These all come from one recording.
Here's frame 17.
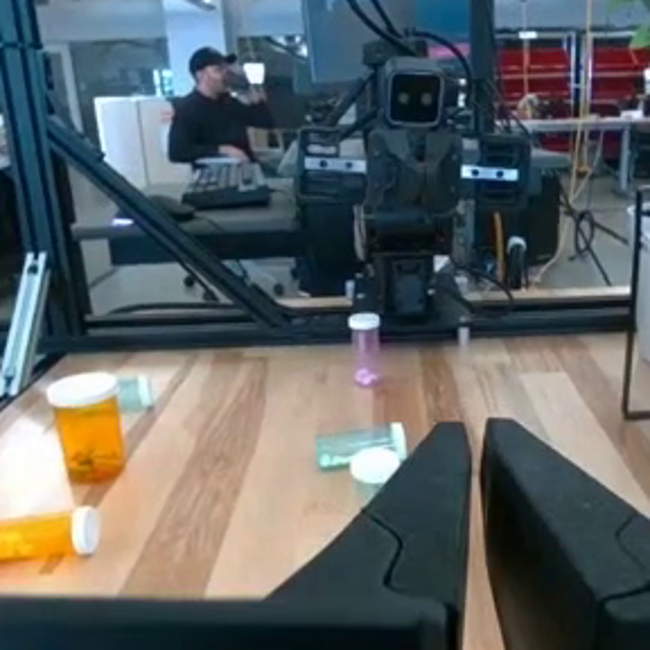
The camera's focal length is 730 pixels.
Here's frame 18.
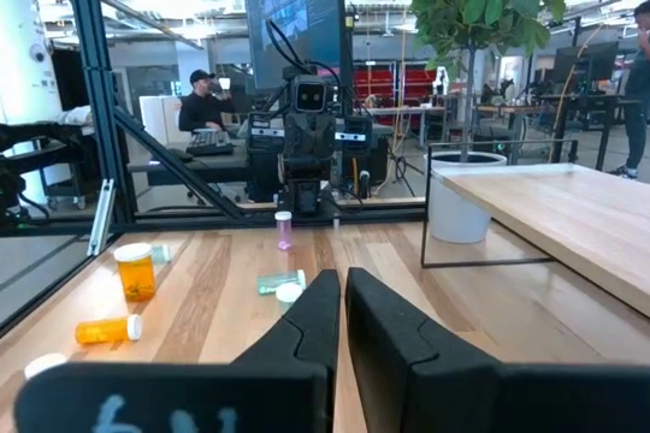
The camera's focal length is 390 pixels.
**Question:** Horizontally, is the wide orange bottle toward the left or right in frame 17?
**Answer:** left

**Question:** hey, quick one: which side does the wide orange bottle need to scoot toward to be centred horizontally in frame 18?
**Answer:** right

